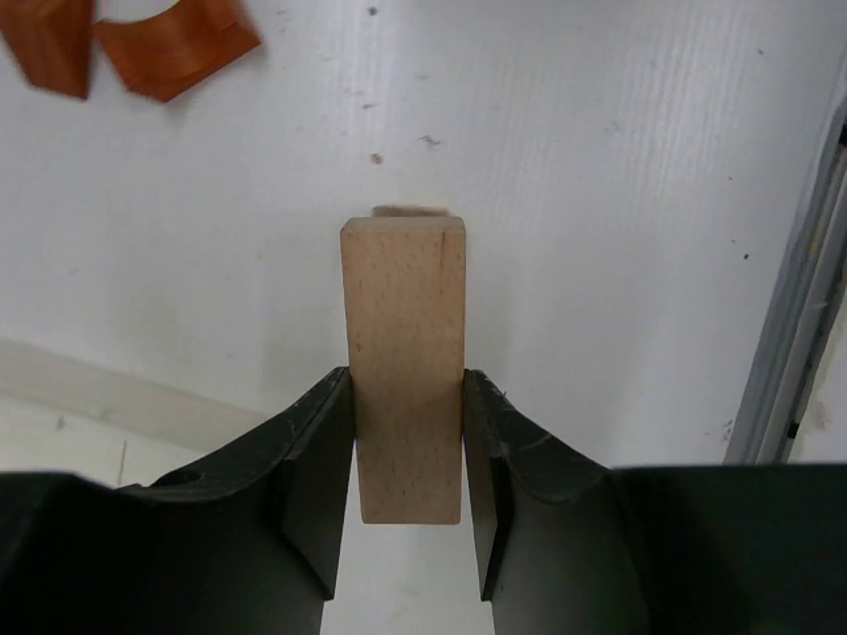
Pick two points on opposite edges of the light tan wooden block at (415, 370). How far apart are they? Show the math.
True size: about 2.9 cm
Opposite edges: (351, 370), (462, 370)
Size in pixels = 462 - 351 = 111 px
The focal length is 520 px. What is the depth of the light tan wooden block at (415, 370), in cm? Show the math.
Distance = focal length * true size / size in pixels = 520 * 2.9 / 111 = 13.6 cm
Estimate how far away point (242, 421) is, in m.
0.289
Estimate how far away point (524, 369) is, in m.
0.276
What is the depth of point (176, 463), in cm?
29.7
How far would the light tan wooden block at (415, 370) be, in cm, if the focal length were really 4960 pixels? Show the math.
Distance = focal length * true size / size in pixels = 4960 * 2.9 / 111 = 129.6 cm
